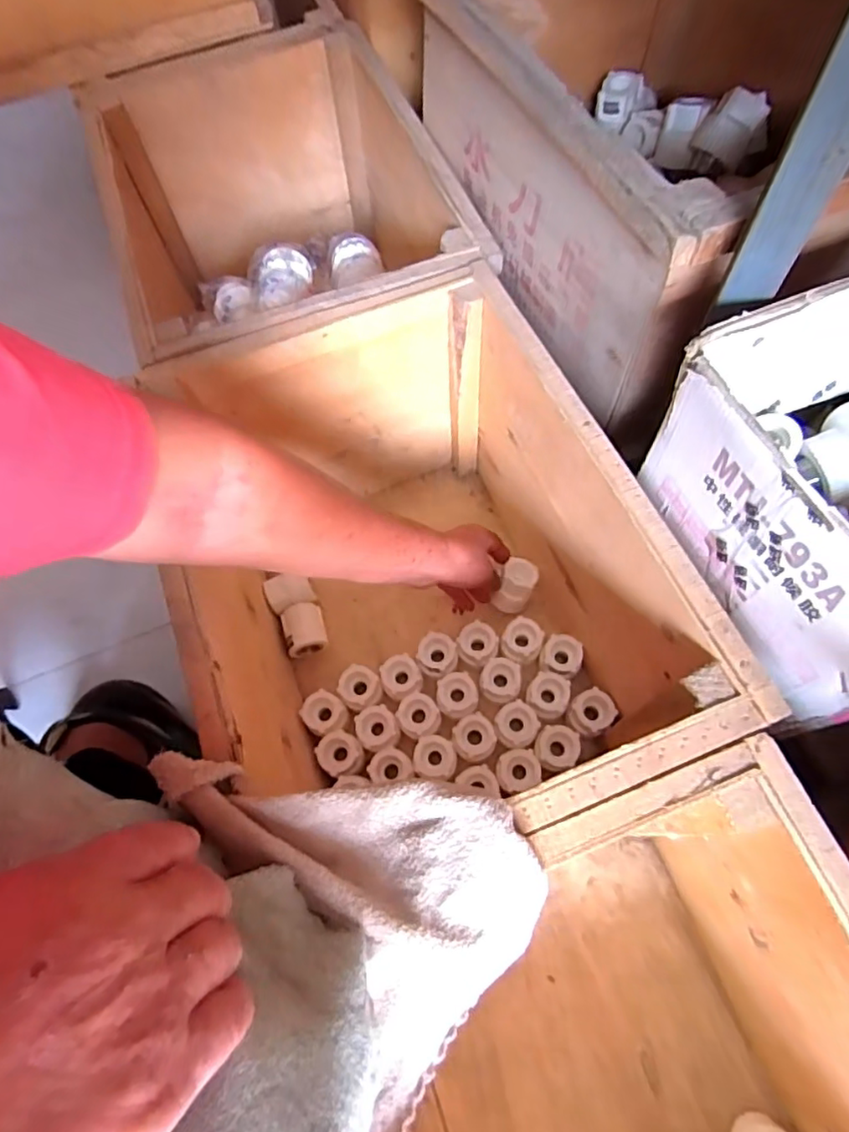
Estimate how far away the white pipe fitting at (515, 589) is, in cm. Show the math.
Endpoints: (525, 559), (507, 614)
Physical size ≈ 6.0 cm
Size in pixels = √((525 - 507)² + (614 - 559)²) = 58 px
Focal length ≈ 590 px
Depth = focal length × physical size / size in pixels = 590 × 6.0 / 58 = 61.0 cm
